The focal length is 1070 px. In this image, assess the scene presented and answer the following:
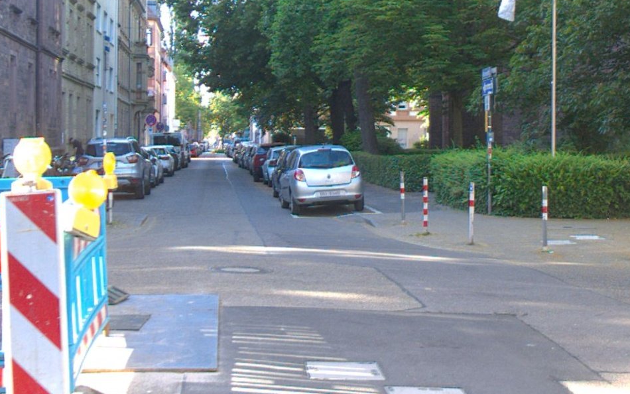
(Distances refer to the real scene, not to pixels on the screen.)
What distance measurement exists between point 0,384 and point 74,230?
3.33 ft

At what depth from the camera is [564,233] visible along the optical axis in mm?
18397

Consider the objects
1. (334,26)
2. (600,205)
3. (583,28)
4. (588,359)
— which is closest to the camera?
(588,359)

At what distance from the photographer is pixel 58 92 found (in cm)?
4262

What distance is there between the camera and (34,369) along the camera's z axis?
5.23 meters

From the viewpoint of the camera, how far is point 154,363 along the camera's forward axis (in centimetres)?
709

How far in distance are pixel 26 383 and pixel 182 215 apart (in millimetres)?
17744

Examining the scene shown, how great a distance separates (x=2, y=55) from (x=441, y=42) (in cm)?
1335

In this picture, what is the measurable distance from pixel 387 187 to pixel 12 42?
12696mm

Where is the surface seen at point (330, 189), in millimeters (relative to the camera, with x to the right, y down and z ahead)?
(352, -162, 24183)

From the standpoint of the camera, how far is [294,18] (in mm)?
37497

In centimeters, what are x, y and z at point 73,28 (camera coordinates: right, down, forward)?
(-1103, -734, 4890)

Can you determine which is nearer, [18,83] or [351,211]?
[351,211]

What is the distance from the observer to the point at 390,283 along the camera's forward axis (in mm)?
11413

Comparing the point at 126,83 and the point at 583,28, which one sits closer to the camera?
the point at 583,28

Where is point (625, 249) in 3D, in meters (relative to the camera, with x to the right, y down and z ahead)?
(4.78, 0.78, 16.47)

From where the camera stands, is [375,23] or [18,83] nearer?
[375,23]

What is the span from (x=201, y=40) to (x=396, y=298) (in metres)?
55.5

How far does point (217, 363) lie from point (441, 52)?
962 inches

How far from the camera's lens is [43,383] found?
530 centimetres

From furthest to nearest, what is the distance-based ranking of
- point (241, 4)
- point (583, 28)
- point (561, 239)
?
point (241, 4)
point (583, 28)
point (561, 239)

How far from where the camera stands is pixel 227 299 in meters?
9.83

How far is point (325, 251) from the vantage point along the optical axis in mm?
14920
